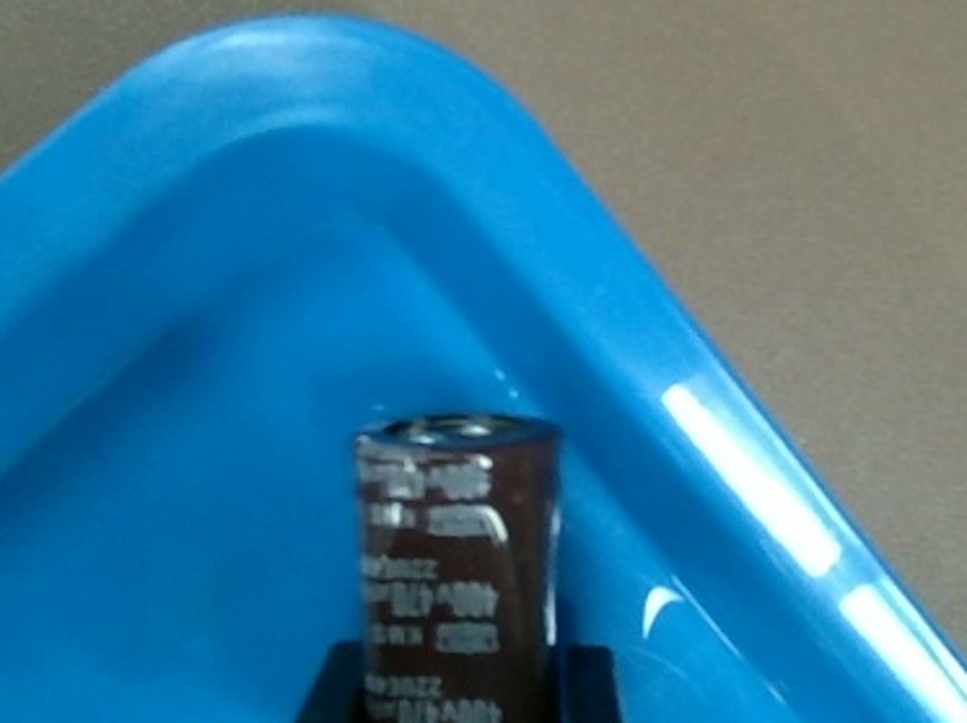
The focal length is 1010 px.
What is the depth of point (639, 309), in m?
0.125
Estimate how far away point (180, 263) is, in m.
0.136
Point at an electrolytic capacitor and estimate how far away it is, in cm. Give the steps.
Pixel: (457, 491)
Edge pixels: (366, 652), (550, 648)
Size in the image = sqrt((550 - 366)^2 + (652 - 648)^2) = 184 px
Actual size ≈ 2.5 cm
Depth = focal length * actual size / size in the image = 1010 * 2.5 / 184 = 13.7 cm
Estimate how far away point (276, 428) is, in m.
0.151
